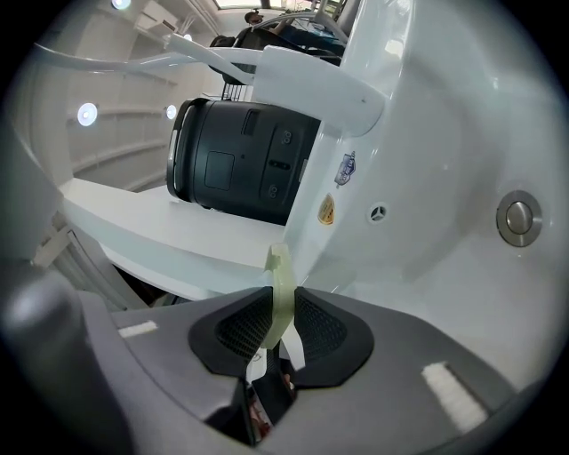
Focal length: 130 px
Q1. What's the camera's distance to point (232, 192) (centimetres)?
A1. 55 cm

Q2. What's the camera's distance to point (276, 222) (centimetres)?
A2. 61 cm

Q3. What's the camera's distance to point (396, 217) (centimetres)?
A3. 11 cm

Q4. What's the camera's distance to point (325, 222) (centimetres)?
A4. 16 cm

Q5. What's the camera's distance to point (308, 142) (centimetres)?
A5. 49 cm

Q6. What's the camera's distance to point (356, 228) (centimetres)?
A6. 13 cm

